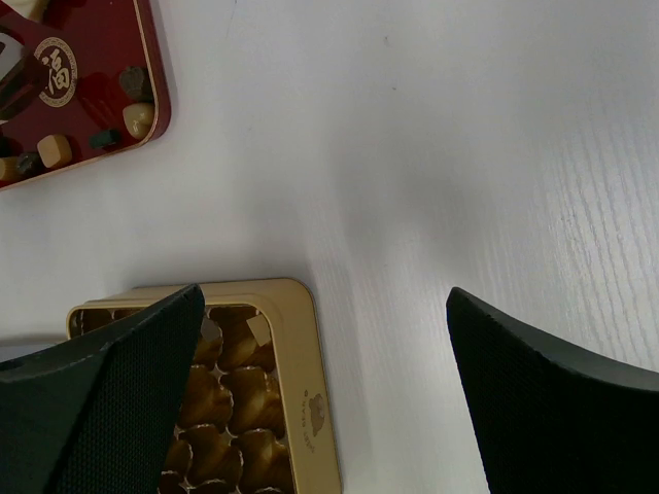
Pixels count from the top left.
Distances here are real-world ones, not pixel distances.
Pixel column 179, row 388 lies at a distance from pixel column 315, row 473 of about 17.4 cm.
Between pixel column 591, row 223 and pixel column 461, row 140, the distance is 8.2 cm.
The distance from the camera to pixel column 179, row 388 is 12.6 cm.
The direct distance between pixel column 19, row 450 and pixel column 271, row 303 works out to 17.9 cm.
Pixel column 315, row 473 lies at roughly 26.1 cm from the camera.
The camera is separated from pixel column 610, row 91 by 20.1 cm.
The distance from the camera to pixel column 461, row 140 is 23.0 cm.
